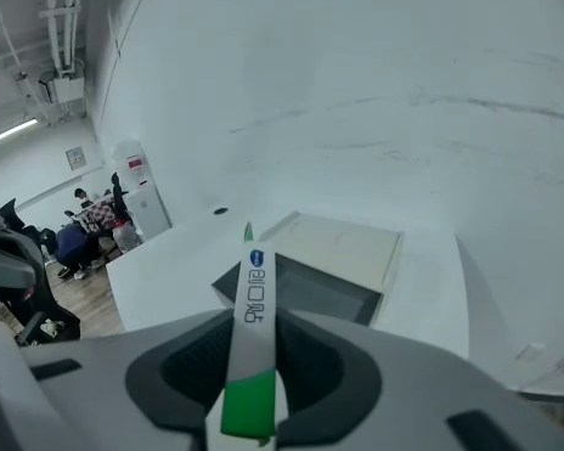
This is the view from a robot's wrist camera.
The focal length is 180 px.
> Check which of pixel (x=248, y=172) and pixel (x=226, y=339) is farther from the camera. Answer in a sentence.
Between pixel (x=248, y=172) and pixel (x=226, y=339), the greater distance from the camera belongs to pixel (x=248, y=172).
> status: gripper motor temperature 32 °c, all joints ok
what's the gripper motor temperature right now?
32 °c
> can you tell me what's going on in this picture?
a gripper is holding a white and green item with printing on it above a white table with an open box, while some people gather in the background.
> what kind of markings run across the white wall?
dark scuff marks and streaks
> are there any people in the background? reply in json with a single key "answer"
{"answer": "yes"}
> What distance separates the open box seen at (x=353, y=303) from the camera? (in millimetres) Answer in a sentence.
The estimated depth of the open box seen at (x=353, y=303) from the camera is 264 mm.
